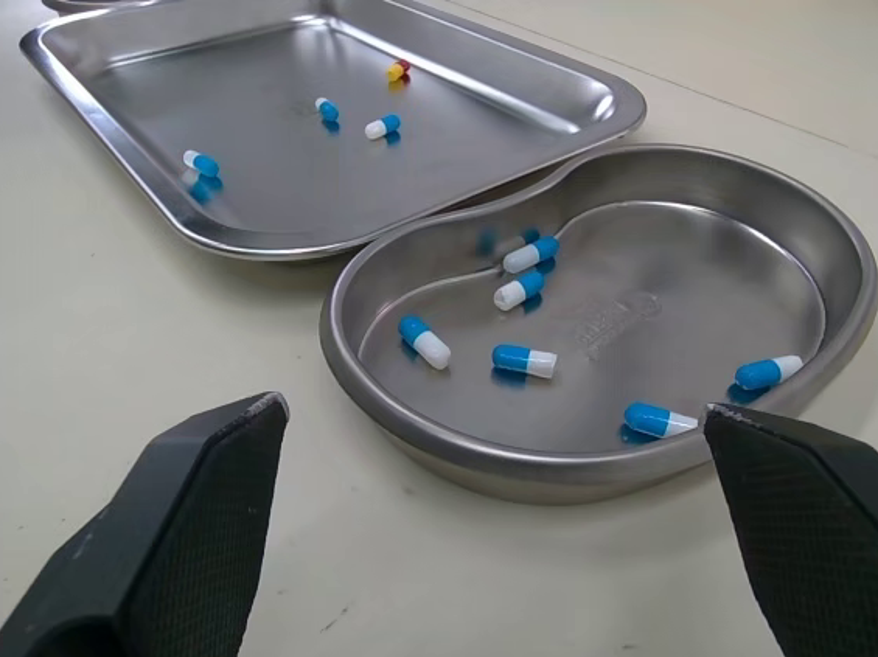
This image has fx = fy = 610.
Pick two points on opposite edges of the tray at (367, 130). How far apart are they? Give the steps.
Real span ≈ 22.1 cm
Edges: (95, 130), (630, 130)
Span in pixels = 630 − 95 = 535 px
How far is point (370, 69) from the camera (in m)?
0.354
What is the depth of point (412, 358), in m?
0.181
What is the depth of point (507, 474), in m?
0.127
